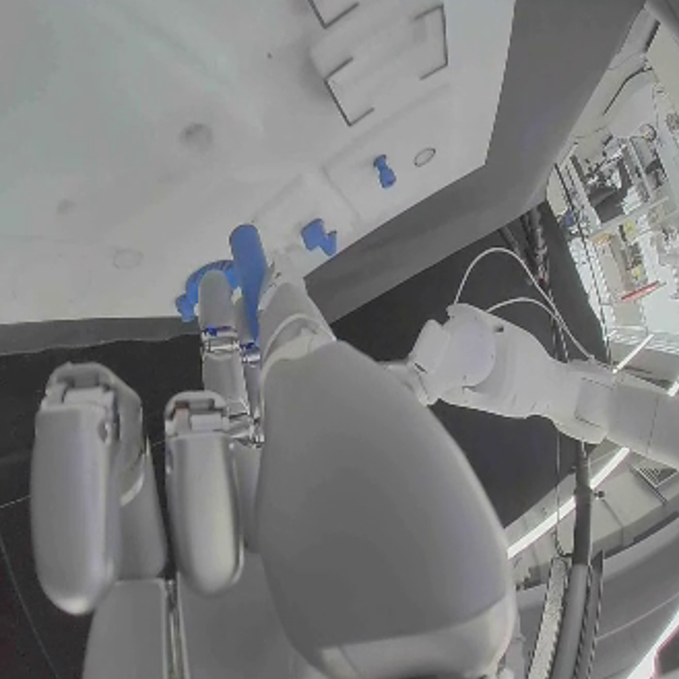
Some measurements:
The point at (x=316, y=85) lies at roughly 14 cm from the camera.
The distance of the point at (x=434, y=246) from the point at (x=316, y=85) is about 50 cm.
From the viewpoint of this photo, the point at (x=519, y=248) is 72 cm away.
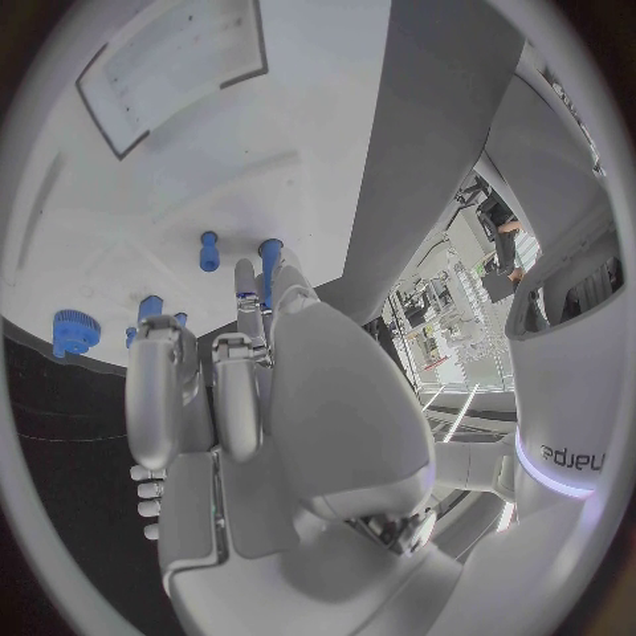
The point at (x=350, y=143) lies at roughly 10 cm from the camera.
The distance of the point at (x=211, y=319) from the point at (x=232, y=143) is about 18 cm.
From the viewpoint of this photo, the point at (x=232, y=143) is 7 cm away.
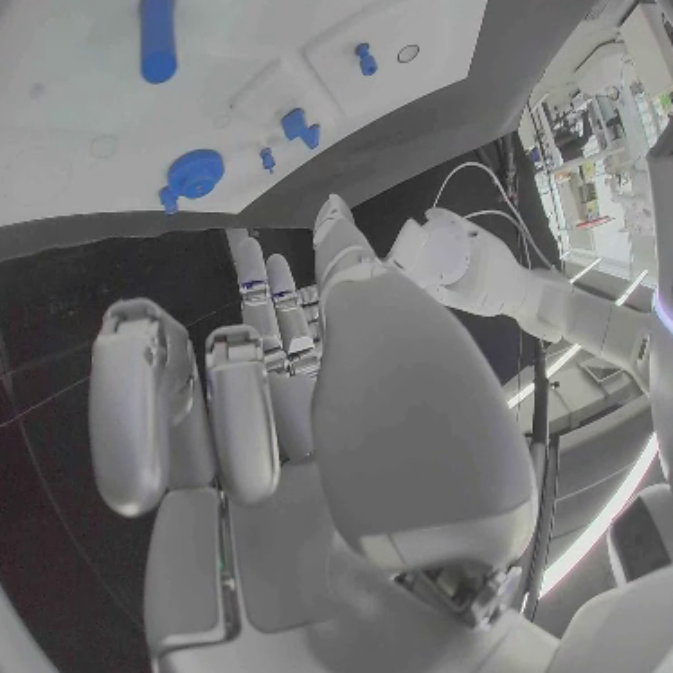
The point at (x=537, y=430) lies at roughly 47 cm from the camera.
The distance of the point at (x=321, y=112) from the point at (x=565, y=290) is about 49 cm.
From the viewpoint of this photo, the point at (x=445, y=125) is 35 cm away.
